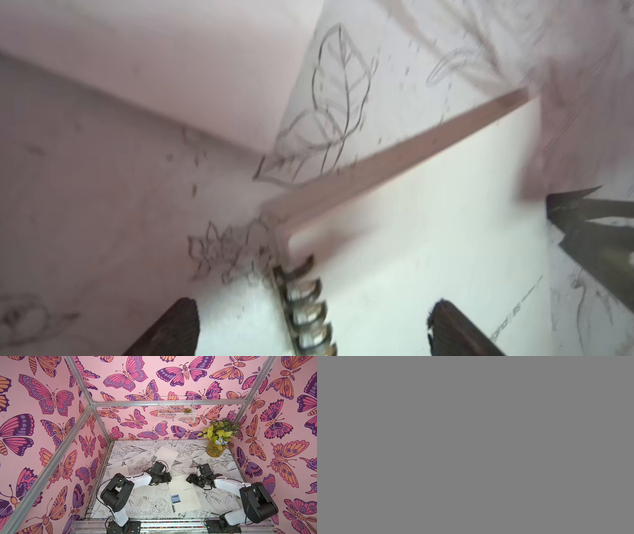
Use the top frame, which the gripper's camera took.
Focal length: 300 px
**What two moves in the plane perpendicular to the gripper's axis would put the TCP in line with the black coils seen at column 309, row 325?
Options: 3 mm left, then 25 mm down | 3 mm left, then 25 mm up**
3 mm left, then 25 mm down

